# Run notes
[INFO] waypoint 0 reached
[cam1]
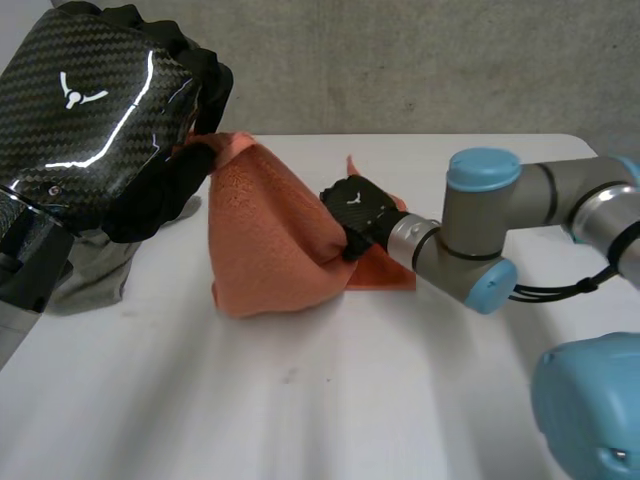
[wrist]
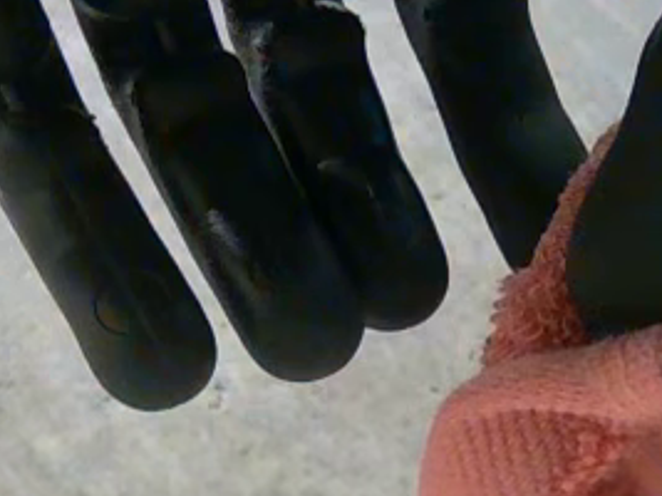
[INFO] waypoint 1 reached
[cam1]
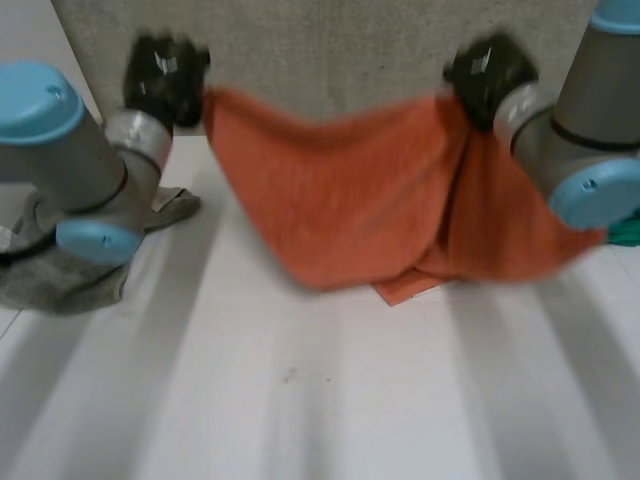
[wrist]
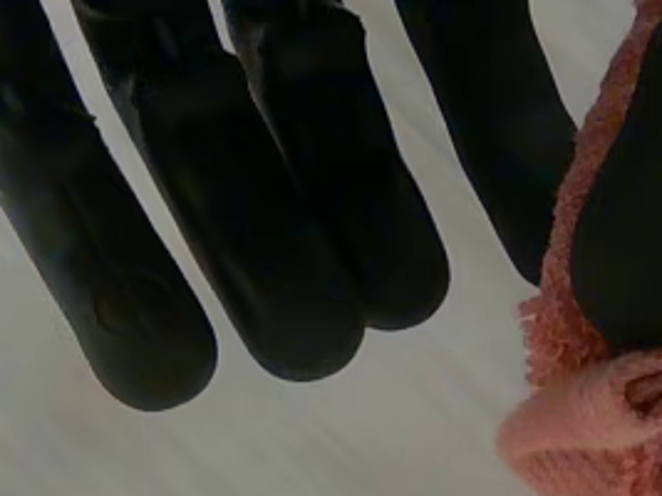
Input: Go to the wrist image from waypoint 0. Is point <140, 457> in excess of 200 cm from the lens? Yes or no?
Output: no
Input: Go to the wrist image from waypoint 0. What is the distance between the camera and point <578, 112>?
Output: 114.7 cm
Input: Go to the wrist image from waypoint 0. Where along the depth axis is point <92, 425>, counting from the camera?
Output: 80.6 cm
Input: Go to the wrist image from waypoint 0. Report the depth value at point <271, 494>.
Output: 81.0 cm
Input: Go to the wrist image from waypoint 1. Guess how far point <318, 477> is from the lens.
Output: 52.1 cm
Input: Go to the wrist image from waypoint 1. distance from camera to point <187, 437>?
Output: 52.4 cm
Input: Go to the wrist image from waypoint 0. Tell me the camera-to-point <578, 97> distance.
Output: 116.0 cm
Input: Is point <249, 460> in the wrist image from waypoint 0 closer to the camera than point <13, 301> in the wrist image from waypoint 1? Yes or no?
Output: no
